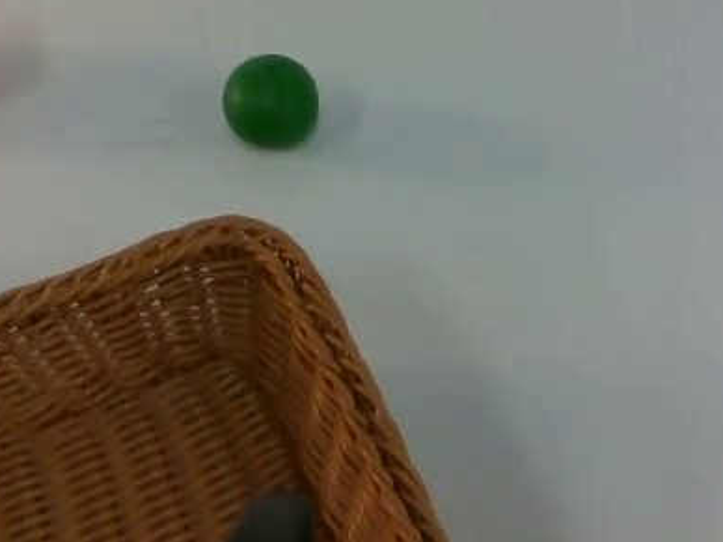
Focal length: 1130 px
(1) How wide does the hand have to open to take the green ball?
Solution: Approximately 1.8 inches.
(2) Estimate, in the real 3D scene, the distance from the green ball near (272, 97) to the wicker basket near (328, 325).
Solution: Approximately 5.7 inches.
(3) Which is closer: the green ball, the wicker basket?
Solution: The wicker basket.
